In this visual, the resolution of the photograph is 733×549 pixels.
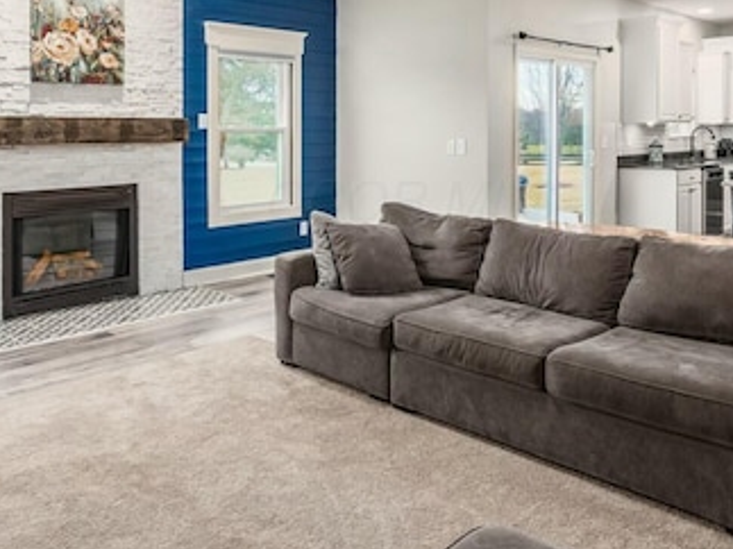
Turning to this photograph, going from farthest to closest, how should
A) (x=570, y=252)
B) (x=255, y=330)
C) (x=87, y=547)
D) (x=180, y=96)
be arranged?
1. (x=180, y=96)
2. (x=255, y=330)
3. (x=570, y=252)
4. (x=87, y=547)

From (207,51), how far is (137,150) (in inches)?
42.7

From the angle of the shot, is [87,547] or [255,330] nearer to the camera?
[87,547]

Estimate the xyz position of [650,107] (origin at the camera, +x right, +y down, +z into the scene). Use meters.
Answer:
(3.13, -1.84, 8.03)

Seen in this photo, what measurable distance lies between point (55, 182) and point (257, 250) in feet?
6.50

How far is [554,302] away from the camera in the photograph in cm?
363

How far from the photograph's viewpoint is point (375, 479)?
3.05 metres

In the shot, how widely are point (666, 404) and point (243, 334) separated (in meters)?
3.13

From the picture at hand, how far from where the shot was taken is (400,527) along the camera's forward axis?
271cm

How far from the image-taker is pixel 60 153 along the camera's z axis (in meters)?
5.68

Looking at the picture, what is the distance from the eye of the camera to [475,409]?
11.0 ft

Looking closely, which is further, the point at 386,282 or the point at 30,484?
the point at 386,282

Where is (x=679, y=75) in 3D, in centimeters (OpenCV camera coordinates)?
(364, -231, 840)

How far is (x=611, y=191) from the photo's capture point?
26.2ft

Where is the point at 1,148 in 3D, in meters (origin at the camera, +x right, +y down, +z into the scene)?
(-2.55, -0.90, 5.40)

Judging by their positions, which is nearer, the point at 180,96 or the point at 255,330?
the point at 255,330

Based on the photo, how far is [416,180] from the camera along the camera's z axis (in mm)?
6741

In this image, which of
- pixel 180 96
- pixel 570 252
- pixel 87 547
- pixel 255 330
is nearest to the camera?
pixel 87 547

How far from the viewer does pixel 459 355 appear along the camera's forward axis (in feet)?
11.0

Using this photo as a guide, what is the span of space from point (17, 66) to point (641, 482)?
487 centimetres

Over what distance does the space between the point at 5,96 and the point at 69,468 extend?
128 inches

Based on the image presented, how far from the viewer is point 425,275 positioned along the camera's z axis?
14.1 feet

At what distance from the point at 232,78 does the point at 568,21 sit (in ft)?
10.5
